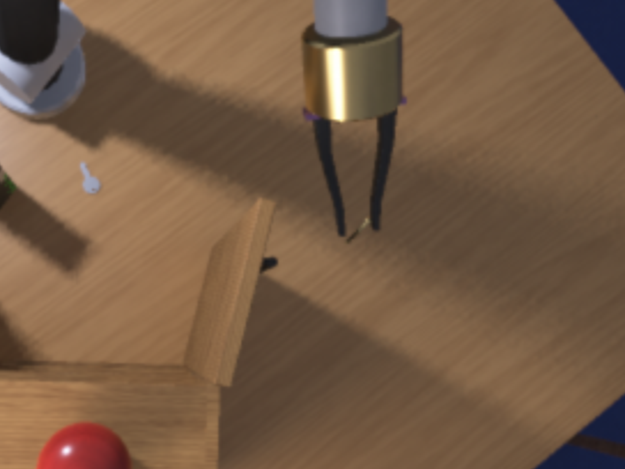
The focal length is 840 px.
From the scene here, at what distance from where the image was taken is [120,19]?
1087 millimetres

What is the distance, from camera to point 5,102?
1010 mm

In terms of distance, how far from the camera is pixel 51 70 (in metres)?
0.938

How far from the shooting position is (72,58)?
1033 mm
